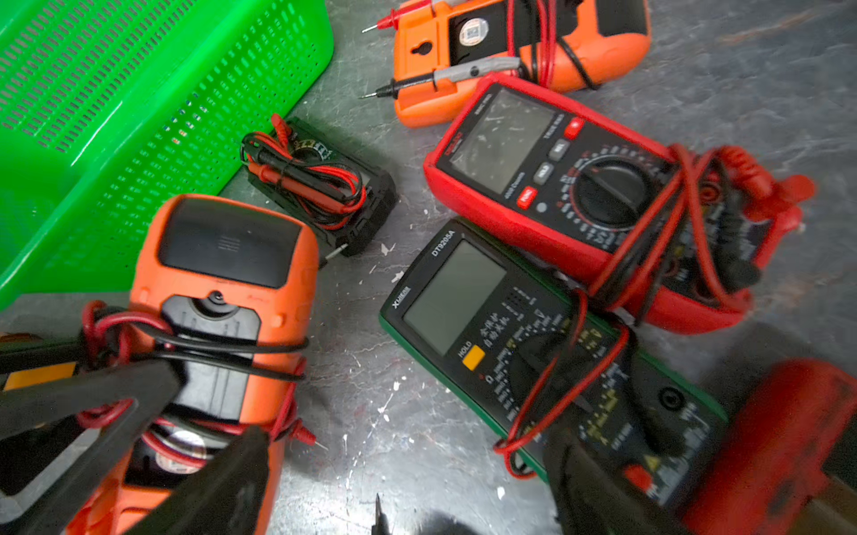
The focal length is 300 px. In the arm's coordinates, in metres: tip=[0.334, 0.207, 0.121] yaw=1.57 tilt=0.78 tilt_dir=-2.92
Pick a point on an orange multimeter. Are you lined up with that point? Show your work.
Orange multimeter: at (223, 324)
Where the gripper would land if lowered straight down: (450, 401)
Gap right in the picture ≈ -0.091 m
Gap up in the picture ≈ 0.037 m
Picture right, in the arm's axes = (cos(yaw), sin(yaw)) = (cos(1.57), sin(1.57)) = (0.001, 1.000)
Picture up, in the arm's axes = (-sin(yaw), cos(yaw)) = (-1.000, 0.001)
Move = gap right * picture right + gap up * picture up = -0.091 * (0.001, 1.000) + 0.037 * (-1.000, 0.001) = (-0.037, -0.091) m
New position = tip + move = (0.334, 0.207) + (-0.037, -0.091) = (0.297, 0.116) m
Length of the move = sqrt((-0.037)^2 + (-0.091)^2) = 0.098 m
Lined up (within 0.02 m)? 0.098 >= 0.02, so no
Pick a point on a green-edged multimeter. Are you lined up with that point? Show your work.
Green-edged multimeter: at (486, 324)
Where the gripper would land if lowered straight down: (450, 401)
Gap right in the picture ≈ 0.025 m
Gap up in the picture ≈ 0.042 m
Picture right, in the arm's axes = (cos(yaw), sin(yaw)) = (cos(1.57), sin(1.57)) = (0.001, 1.000)
Picture up, in the arm's axes = (-sin(yaw), cos(yaw)) = (-1.000, 0.001)
Move = gap right * picture right + gap up * picture up = 0.025 * (0.001, 1.000) + 0.042 * (-1.000, 0.001) = (-0.042, 0.025) m
New position = tip + move = (0.334, 0.207) + (-0.042, 0.025) = (0.292, 0.232) m
Length of the move = sqrt((-0.042)^2 + 0.025^2) = 0.049 m
Lined up (within 0.02 m)? 0.049 >= 0.02, so no
